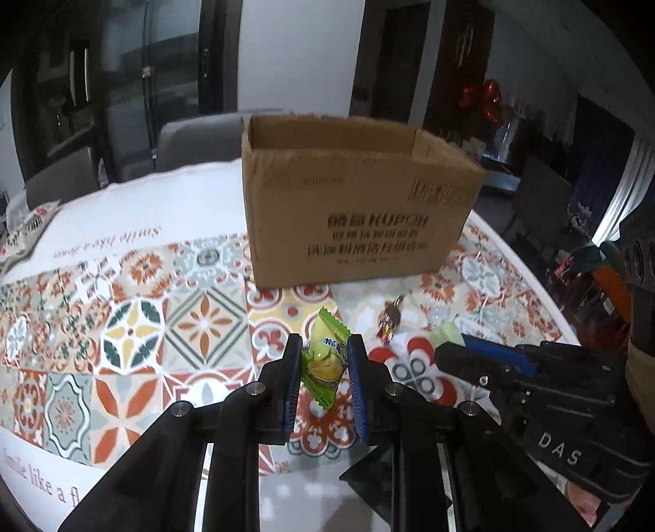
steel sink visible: no
pixel of the cardboard box: (x=352, y=205)
pixel of the worktop: (x=135, y=323)
